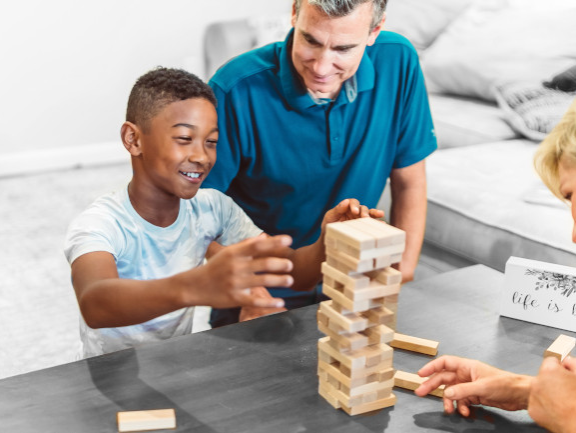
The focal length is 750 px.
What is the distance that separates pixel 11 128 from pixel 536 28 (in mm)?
2450

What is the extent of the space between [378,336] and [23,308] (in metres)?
1.76

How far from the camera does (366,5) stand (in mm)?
1421

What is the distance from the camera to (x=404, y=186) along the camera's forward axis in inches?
69.1

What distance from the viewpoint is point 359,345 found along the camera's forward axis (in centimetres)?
97

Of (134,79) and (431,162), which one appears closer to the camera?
(431,162)

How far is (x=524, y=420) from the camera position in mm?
1032

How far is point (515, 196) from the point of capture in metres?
2.16

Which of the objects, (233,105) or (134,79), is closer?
(233,105)

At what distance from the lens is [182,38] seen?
3.93m

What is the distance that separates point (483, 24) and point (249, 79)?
1804 mm

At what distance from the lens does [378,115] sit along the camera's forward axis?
1627 mm

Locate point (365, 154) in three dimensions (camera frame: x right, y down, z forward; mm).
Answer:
(169, -134, 1631)

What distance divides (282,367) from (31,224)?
7.42 ft

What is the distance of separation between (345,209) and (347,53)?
37 centimetres

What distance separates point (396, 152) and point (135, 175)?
2.09 feet

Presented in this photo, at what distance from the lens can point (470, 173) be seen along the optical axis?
233 centimetres

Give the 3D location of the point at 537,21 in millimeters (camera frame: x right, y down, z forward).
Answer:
(946, -738, 2875)

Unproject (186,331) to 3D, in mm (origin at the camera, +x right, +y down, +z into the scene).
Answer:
(-196, 221, 1437)

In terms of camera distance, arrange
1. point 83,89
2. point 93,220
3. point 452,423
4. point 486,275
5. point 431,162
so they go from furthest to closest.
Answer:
point 83,89 > point 431,162 > point 486,275 > point 93,220 > point 452,423

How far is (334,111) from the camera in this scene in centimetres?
156

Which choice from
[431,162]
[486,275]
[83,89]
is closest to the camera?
[486,275]

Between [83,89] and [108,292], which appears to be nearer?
[108,292]
